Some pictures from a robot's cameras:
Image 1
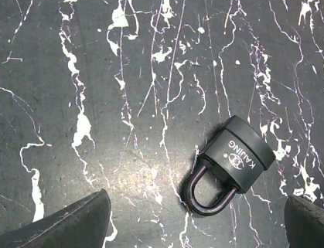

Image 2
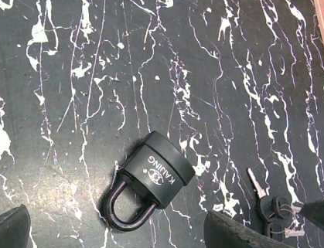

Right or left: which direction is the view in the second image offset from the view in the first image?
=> Right
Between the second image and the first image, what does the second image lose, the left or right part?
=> Left
